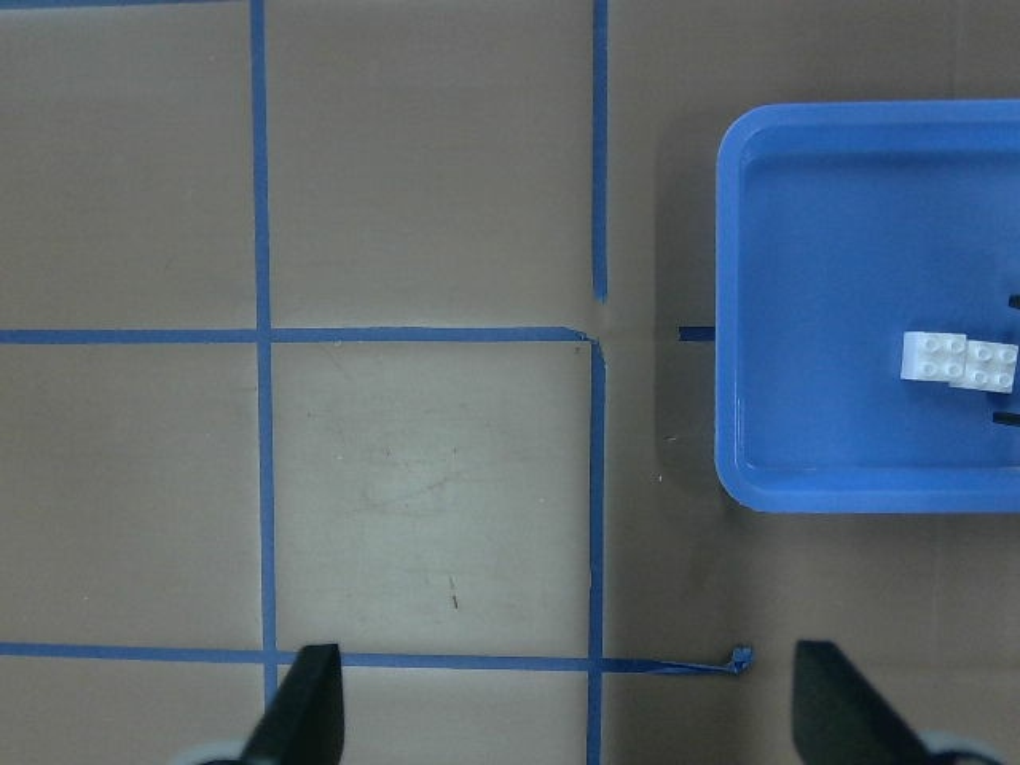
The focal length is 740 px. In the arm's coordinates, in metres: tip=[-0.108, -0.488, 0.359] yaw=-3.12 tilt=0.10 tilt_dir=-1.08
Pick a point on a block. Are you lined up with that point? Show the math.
Block: pixel (933, 354)
Spot straight below the gripper: (560, 454)
Gap right in the image ≈ 0.248 m
Gap up in the image ≈ 0.067 m
Image right, in the arm's axes = (cos(yaw), sin(yaw)) = (cos(-3.12), sin(-3.12)) = (-1.000, -0.022)
Image up, in the arm's axes = (-sin(yaw), cos(yaw)) = (0.022, -1.000)
Move = gap right * image right + gap up * image up = 0.248 * (-1.000, -0.022) + 0.067 * (0.022, -1.000) = (-0.247, -0.072) m
New position = tip + move = (-0.108, -0.488) + (-0.247, -0.072) = (-0.355, -0.560) m
Length of the move = sqrt((-0.247)^2 + (-0.072)^2) = 0.257 m
Lined up (within 0.02 m)? 0.257 >= 0.02, so no
